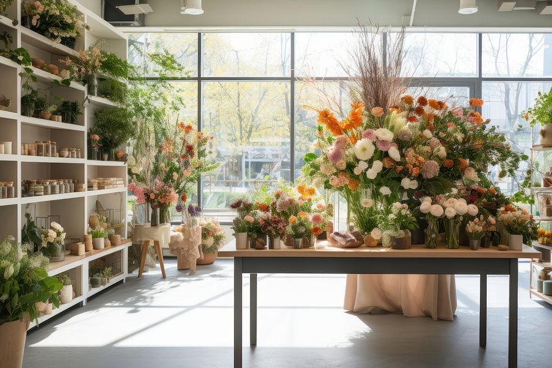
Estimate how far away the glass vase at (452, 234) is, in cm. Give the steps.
Opposite edges: (452, 218), (454, 249)
True span: about 19.5 cm
Span in the image = sqrt((454 - 452)^2 + (249 - 218)^2) = 31 px
Focal length: about 520 px
Distance = focal length * true span / span in the image = 520 * 19.5 / 31 = 327.1 cm
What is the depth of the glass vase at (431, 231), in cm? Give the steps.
Opposite edges: (432, 218), (431, 248)
True span: about 19.5 cm
Span in the image = sqrt((432 - 431)^2 + (248 - 218)^2) = 30 px
Distance = focal length * true span / span in the image = 520 * 19.5 / 30 = 338.0 cm
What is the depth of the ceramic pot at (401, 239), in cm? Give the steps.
Opposite edges: (390, 239), (411, 239)
True span: about 13.2 cm
Span in the image = 411 - 390 = 21 px
Distance = focal length * true span / span in the image = 520 * 13.2 / 21 = 326.9 cm
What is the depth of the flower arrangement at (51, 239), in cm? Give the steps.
Opposite edges: (53, 221), (52, 261)
True span: about 36.1 cm
Span in the image = sqrt((53 - 52)^2 + (261 - 221)^2) = 40 px
Distance = focal length * true span / span in the image = 520 * 36.1 / 40 = 469.3 cm
